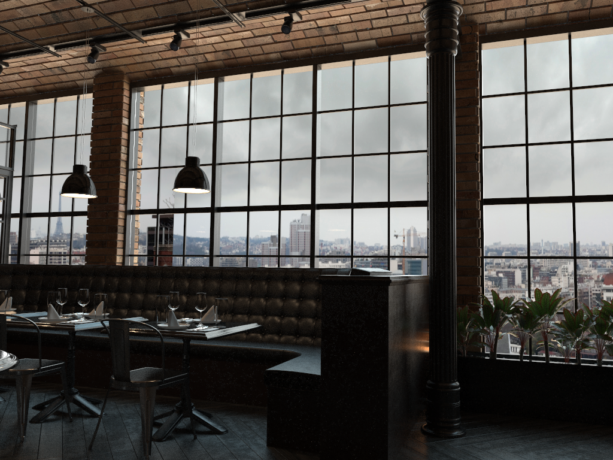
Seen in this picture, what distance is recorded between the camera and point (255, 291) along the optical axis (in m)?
5.27

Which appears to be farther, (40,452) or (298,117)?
(298,117)

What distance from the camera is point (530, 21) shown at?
502cm

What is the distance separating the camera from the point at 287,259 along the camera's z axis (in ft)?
19.1

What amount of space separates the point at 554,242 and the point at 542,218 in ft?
0.79

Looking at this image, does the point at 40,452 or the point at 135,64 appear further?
the point at 135,64

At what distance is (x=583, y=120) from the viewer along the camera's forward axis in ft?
16.1

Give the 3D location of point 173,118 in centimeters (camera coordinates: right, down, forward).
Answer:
(-163, -137, 650)

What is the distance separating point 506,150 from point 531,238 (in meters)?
0.88

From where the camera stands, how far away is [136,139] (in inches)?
262

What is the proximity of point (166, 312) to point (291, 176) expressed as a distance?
2305 millimetres

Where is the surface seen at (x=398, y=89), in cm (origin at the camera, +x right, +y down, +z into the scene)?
(97, -147, 554)

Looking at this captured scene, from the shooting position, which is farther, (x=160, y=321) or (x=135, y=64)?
(x=135, y=64)

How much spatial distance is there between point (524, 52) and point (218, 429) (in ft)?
14.4

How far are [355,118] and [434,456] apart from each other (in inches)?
138

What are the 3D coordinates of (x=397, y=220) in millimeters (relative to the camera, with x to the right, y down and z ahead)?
(936, -101, 5442)

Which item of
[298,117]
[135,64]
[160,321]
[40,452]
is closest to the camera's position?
[40,452]

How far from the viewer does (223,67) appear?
6.21m

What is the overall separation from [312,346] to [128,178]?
335 centimetres

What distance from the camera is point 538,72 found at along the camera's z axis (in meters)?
5.08

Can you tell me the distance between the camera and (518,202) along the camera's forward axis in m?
5.04

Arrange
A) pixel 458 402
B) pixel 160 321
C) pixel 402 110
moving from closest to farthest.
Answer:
1. pixel 458 402
2. pixel 160 321
3. pixel 402 110

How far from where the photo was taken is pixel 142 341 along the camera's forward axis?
5043 millimetres
